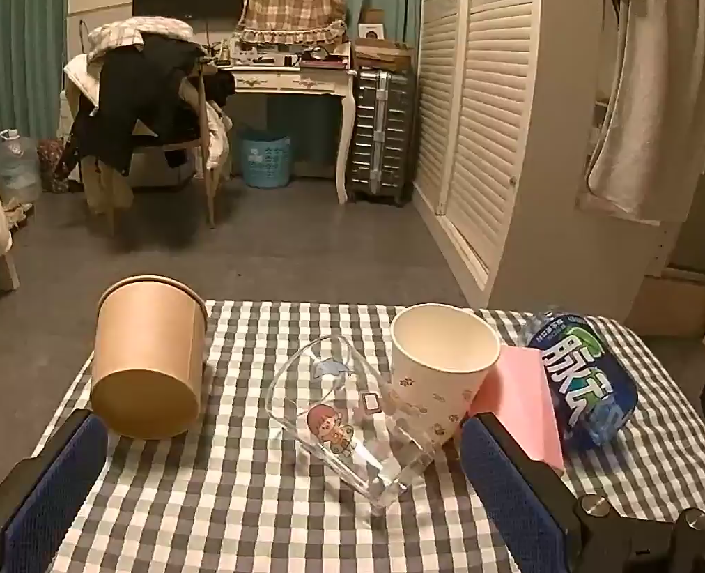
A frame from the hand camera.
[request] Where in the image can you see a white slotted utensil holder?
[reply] I'd need a view that shows the white slotted utensil holder, and this one doesn't.
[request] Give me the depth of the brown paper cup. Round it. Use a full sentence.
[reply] Measured from the camera, the brown paper cup is 0.2 m away.
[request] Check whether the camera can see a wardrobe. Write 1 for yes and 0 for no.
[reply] 1
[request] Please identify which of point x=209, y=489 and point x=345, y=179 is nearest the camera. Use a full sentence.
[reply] Comparing point x=209, y=489 and point x=345, y=179, the smaller distance from the camera belongs to point x=209, y=489.
